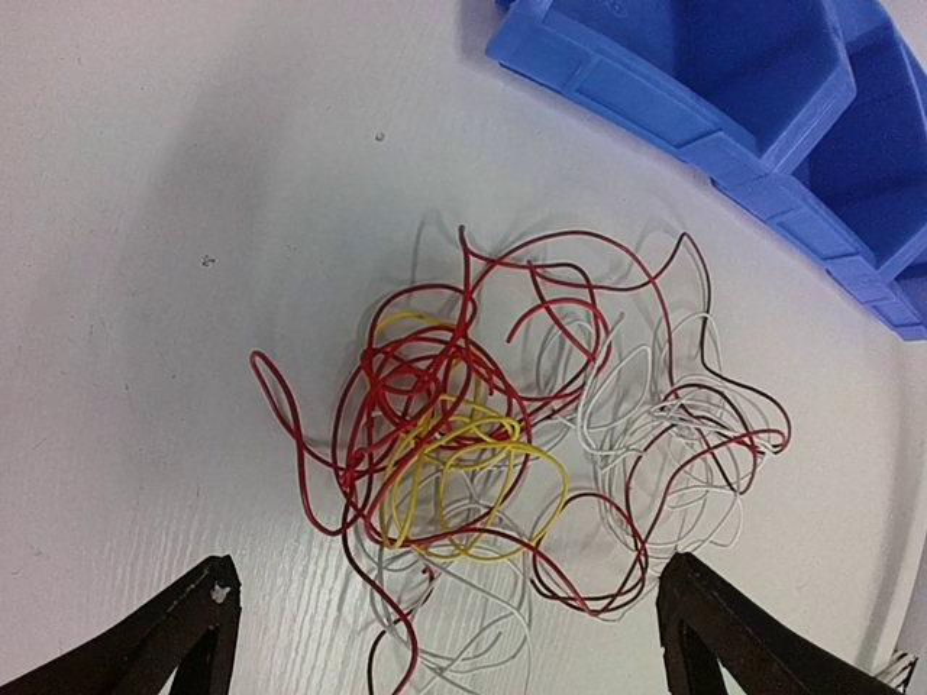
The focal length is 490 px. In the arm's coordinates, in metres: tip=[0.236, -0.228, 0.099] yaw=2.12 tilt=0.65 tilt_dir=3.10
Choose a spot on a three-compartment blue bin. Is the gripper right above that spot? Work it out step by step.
Three-compartment blue bin: at (790, 100)
Spot straight below the gripper: (359, 502)
Error right in the image ≈ 0.184 m
Error up in the image ≈ 0.178 m
Image right, in the arm's axes = (cos(yaw), sin(yaw)) = (cos(2.12), sin(2.12)) = (-0.522, 0.853)
Image up, in the arm's axes = (-sin(yaw), cos(yaw)) = (-0.853, -0.522)
Move = error right · image right + error up · image up = 0.184 · (-0.522, 0.853) + 0.178 · (-0.853, -0.522) = (-0.248, 0.064) m
Target = tip + move = (0.236, -0.228) + (-0.248, 0.064) = (-0.012, -0.164) m
Distance to move = √((-0.248)² + 0.064²) = 0.256 m
Lined up (within 0.02 m)? 0.256 ≥ 0.02, so no
